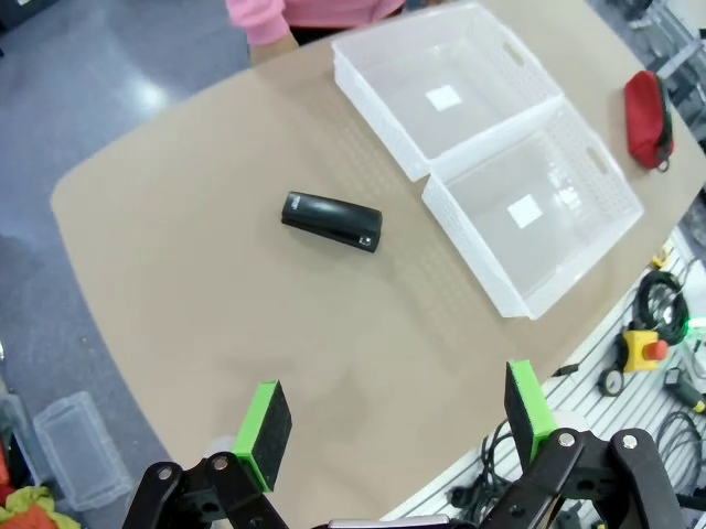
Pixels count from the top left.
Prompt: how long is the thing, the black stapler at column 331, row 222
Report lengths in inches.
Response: The true length of the black stapler at column 331, row 222, not its pixel size, is 4.5 inches.

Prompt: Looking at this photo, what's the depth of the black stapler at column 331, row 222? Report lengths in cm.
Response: From where the picture was taken, the black stapler at column 331, row 222 is about 44.3 centimeters away.

